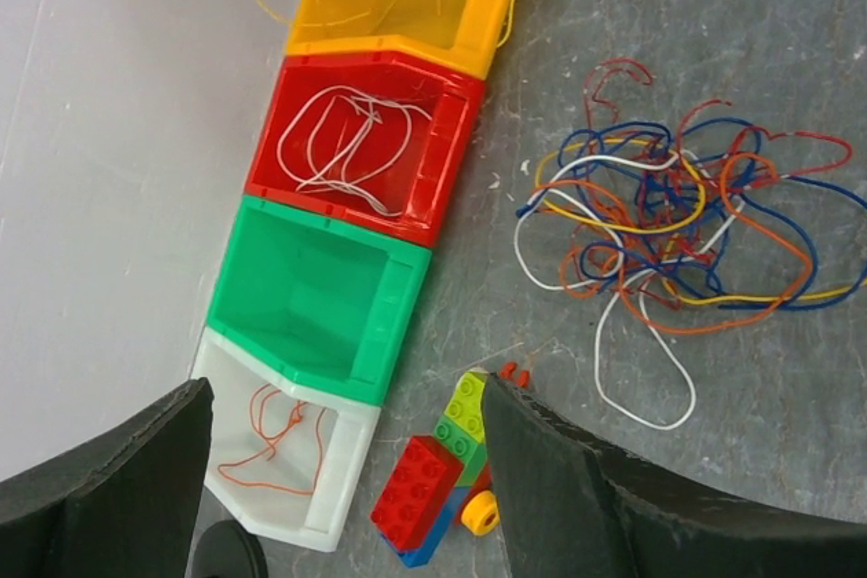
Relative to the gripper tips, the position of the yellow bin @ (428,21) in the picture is higher.
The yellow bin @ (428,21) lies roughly 44.1 cm from the fingertips.
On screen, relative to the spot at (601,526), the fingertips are higher.
